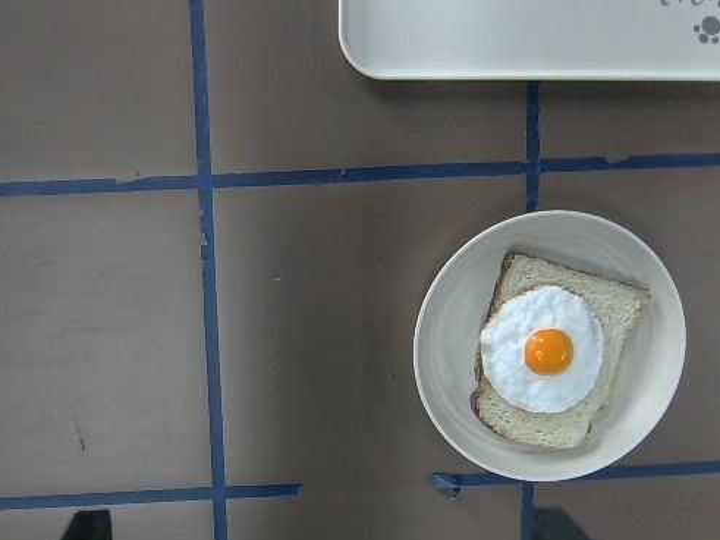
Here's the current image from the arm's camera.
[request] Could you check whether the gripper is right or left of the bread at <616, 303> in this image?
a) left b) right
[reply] a) left
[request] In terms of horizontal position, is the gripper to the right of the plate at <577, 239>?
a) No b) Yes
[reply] a) No
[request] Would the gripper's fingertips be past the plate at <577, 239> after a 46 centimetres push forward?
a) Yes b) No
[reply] a) Yes
